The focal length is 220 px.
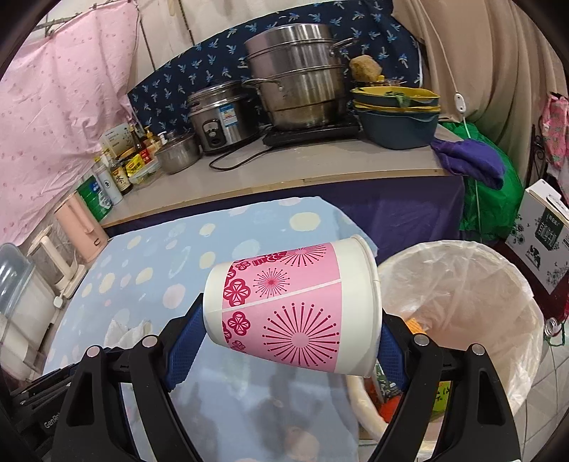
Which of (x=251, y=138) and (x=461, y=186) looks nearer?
(x=461, y=186)

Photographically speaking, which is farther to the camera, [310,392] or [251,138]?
[251,138]

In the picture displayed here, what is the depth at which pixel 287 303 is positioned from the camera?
0.10 meters

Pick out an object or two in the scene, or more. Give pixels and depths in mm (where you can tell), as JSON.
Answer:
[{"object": "steel steamer pot", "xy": [295, 78], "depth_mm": 459}, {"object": "rice cooker", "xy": [217, 117], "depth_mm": 649}, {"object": "lined trash bin", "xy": [526, 295]}, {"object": "bench", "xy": [332, 159], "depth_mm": 478}, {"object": "pink-and-white paper cup", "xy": [291, 305], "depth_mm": 95}, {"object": "translucent bag", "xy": [462, 284], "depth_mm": 237}]

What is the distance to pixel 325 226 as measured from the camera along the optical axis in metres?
0.36

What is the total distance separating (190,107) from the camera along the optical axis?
2.151 feet

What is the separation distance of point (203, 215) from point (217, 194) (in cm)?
5.9

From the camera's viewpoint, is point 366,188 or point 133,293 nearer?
point 133,293

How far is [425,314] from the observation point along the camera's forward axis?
310mm

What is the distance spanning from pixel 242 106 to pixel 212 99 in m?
0.11

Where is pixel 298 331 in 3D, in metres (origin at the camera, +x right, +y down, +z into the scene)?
(0.006, 0.041, 0.093)

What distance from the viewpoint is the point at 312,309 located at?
3.66 inches

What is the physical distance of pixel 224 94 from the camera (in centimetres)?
63.2

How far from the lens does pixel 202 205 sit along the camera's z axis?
1.669 ft

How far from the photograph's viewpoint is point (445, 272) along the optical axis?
0.25m

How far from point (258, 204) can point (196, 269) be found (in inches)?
7.39

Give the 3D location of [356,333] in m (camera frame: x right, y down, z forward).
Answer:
(0.031, 0.041, 0.086)

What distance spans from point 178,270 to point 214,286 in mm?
294
